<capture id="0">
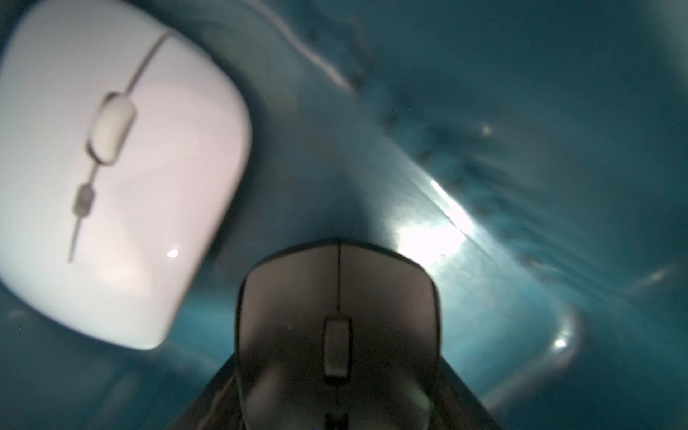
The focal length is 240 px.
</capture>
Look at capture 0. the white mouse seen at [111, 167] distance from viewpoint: 60 millimetres
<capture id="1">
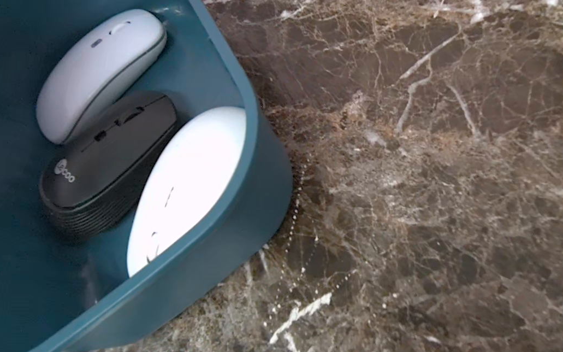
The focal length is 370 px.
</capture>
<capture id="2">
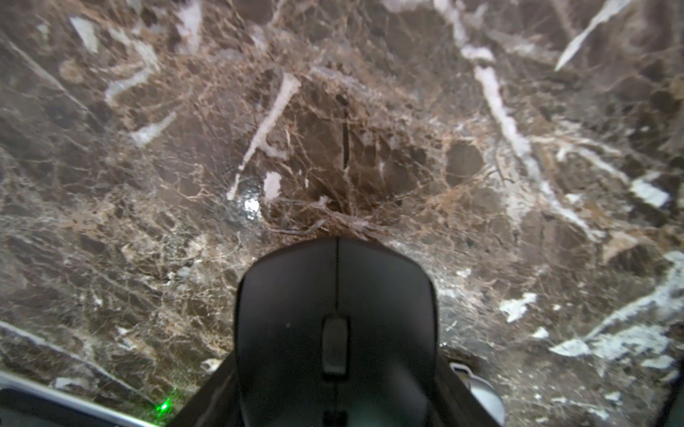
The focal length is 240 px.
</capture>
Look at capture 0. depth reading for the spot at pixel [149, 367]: 113 millimetres
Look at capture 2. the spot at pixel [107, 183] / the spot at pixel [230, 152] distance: 60 millimetres
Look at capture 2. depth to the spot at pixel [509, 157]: 97 millimetres
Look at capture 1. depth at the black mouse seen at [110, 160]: 250 millimetres
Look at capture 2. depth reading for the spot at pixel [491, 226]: 107 millimetres
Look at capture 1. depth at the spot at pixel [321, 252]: 201 millimetres
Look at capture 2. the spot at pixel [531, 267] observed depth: 114 millimetres
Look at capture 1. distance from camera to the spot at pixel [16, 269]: 237 millimetres
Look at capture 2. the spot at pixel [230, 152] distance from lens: 100 millimetres
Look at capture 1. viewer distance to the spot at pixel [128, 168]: 247 millimetres
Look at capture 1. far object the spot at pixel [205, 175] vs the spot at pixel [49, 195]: The spot at pixel [49, 195]
